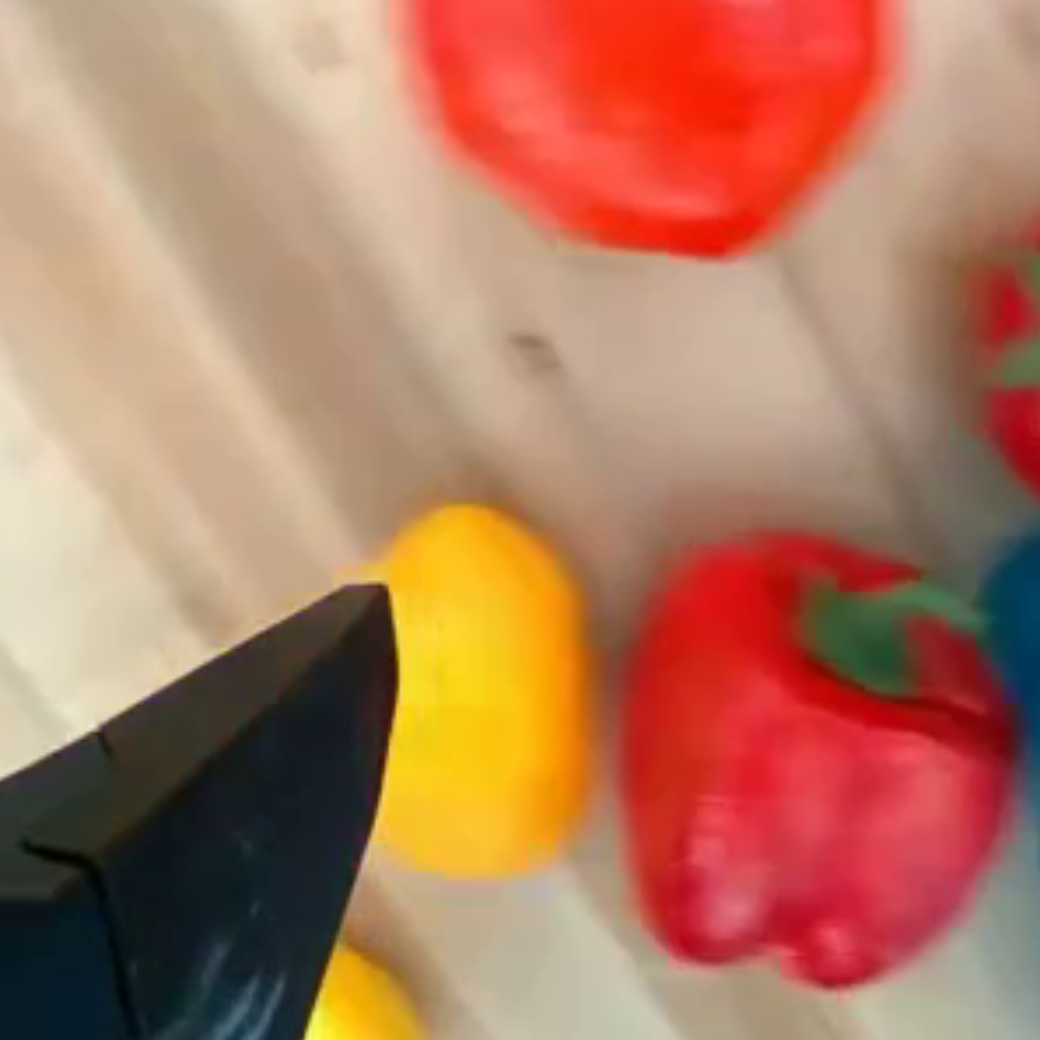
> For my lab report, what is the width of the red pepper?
7.2 cm, roughly.
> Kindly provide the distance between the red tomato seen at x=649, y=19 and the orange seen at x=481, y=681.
Around 12.1 cm, point to point.
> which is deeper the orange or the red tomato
The orange is further away.
